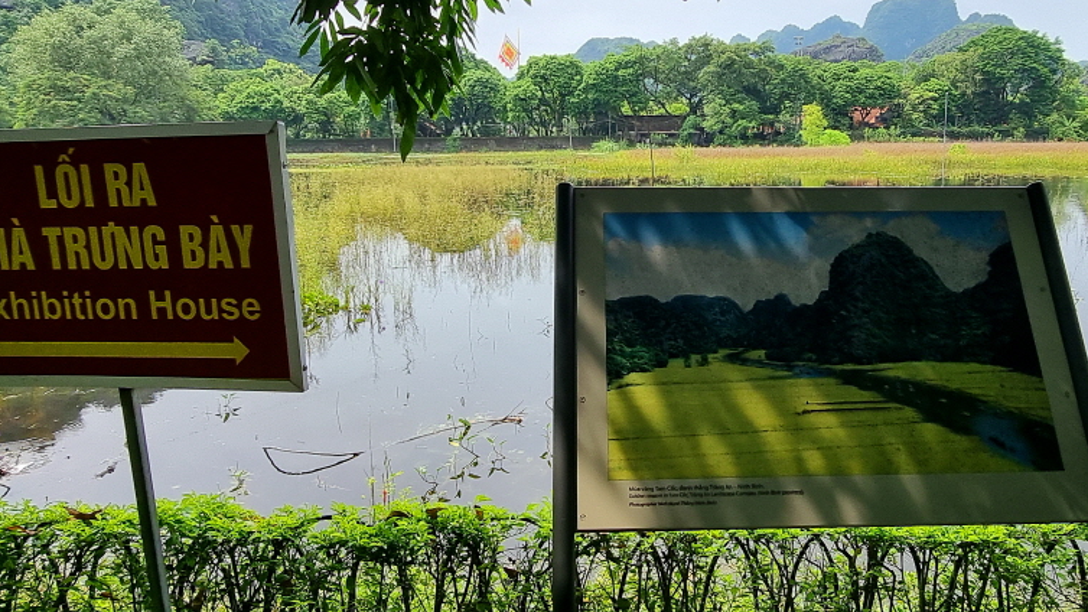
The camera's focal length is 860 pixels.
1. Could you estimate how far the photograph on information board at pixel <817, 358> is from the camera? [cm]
169.2
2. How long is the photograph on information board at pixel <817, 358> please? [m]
0.900
